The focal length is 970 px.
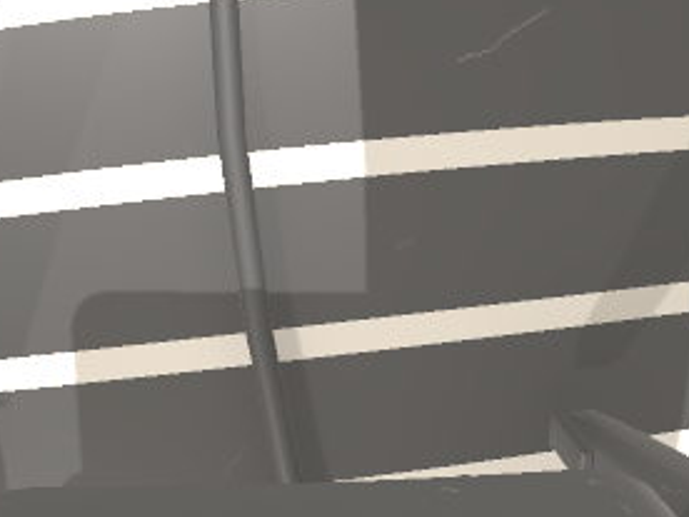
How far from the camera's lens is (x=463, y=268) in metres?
0.155

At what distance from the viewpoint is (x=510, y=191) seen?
0.503ft

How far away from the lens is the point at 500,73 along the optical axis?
14.8 cm

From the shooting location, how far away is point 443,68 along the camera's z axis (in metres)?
0.146
